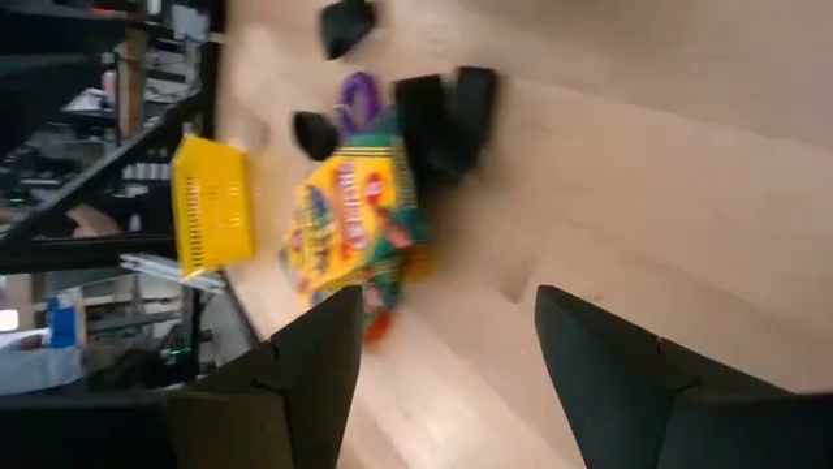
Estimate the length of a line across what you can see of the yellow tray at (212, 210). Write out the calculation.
Real size ≈ 14.4 cm
Edges: (204, 139), (217, 269)
Size in the image = √((217 − 204)² + (269 − 139)²) = 131 px
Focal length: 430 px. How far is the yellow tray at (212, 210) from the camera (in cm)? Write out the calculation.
Depth = focal length × real size ÷ size in the image = 430 × 14.4 ÷ 131 = 47.3 cm
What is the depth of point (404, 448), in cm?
27.4
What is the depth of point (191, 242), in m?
0.52
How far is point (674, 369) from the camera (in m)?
0.06
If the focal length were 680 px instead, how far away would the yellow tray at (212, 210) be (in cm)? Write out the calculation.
Depth = focal length × real size ÷ size in the image = 680 × 14.4 ÷ 131 = 74.7 cm
